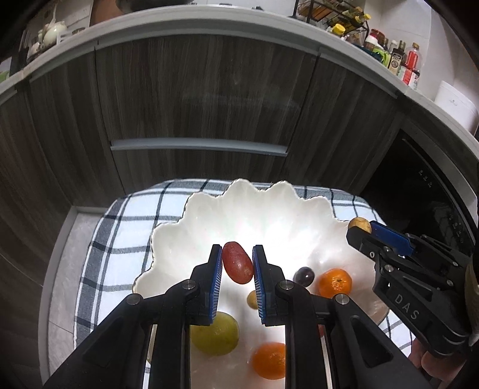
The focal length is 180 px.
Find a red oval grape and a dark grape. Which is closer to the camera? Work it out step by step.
Red oval grape: pixel (238, 262), depth ≈ 10.8 cm
Dark grape: pixel (303, 275), depth ≈ 20.7 cm
Comparison: 10.8 < 20.7
Closer to the camera: red oval grape
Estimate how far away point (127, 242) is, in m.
0.222
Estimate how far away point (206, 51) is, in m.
0.318
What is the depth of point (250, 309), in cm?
19.2
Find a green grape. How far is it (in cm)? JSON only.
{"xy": [215, 331], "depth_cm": 13.3}
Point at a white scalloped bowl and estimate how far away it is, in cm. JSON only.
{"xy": [254, 206], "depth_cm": 24.8}
